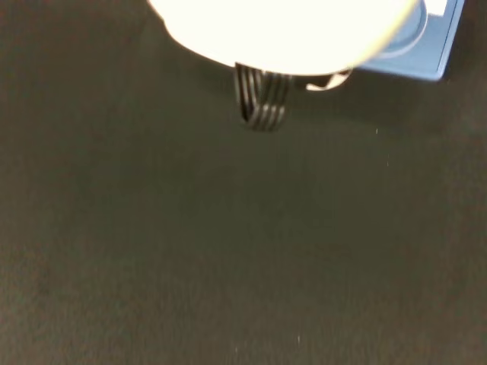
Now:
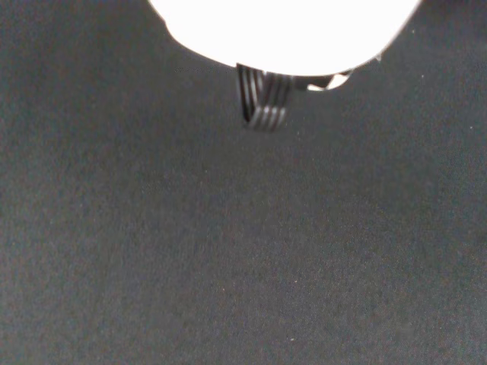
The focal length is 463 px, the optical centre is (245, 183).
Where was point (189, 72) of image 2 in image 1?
[201, 168]
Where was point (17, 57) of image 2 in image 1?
[66, 163]
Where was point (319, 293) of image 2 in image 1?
[318, 349]
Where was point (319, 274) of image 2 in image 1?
[317, 332]
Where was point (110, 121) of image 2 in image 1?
[139, 209]
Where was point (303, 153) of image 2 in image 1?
[296, 227]
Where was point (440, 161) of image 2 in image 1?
[409, 230]
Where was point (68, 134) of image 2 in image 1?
[104, 221]
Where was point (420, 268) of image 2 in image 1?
[403, 323]
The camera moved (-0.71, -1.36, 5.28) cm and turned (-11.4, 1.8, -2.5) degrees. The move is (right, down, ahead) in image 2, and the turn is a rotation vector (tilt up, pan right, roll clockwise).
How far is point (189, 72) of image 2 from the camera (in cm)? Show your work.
Same point in image 1: (201, 168)
Lens distortion: small
Without the rotation = (201, 168) rotated by (11.4, -1.8, 2.5) degrees = (188, 71)
Disparity in x = 188 - 189 = -1 px, too small to triangulate
Depth by eye: about 24.3 cm
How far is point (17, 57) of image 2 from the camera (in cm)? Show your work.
Same point in image 1: (66, 163)
Lens distortion: small
Without the rotation = (66, 163) rotated by (11.4, -1.8, 2.5) degrees = (46, 59)
Disparity in x = 46 - 17 = 29 px
Pixels from centre = 46 - 245 = -199 px
Depth = (focal length * move right - pixels from centre * move ahead) / disparity = (463 * (-0.71) - (-199) * 5.28) / 29 = (-328.73 - (-1050.72)) / 29 = 721.99 / 29 = 24.9 cm
